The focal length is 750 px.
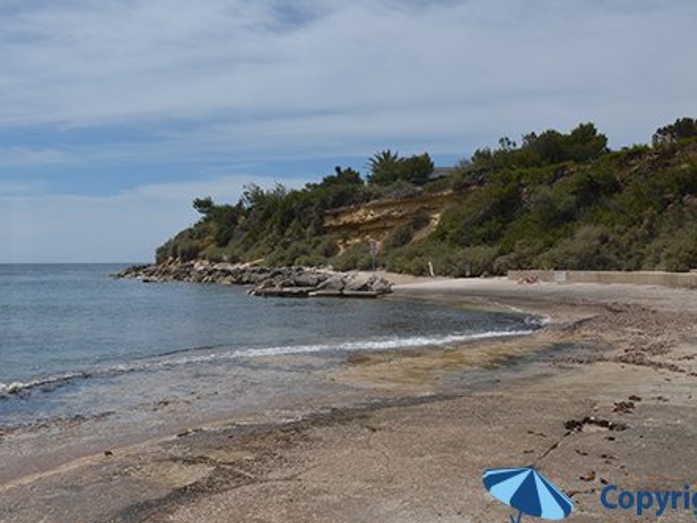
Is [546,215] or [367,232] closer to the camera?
[546,215]

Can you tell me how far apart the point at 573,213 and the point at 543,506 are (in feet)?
165

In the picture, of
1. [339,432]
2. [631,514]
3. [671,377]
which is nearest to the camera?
[631,514]

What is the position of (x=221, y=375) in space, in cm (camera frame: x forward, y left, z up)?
(1420, 245, -220)

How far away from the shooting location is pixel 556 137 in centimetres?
7137

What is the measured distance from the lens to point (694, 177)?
45.4 metres

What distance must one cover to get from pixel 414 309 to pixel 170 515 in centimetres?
2553

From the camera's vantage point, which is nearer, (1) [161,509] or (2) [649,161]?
(1) [161,509]

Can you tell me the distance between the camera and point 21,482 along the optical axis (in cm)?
690

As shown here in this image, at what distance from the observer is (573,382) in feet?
38.1

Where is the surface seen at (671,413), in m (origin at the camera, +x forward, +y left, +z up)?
(8.74, -3.68, -1.74)

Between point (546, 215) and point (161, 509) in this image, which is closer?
point (161, 509)

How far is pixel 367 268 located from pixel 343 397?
4887 cm

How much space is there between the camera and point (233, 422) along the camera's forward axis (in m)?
9.43

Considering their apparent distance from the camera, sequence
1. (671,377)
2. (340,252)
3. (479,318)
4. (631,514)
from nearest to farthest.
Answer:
(631,514), (671,377), (479,318), (340,252)

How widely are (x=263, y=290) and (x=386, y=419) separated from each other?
36.3m

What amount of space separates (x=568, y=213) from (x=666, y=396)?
43458 mm

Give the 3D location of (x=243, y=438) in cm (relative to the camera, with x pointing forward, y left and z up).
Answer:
(841, 120, -202)

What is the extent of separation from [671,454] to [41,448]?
22.1ft

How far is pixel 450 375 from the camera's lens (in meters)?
13.1

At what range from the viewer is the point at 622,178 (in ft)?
171

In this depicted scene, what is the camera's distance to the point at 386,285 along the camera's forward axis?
42570 millimetres

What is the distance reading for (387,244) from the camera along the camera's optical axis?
63.8 meters
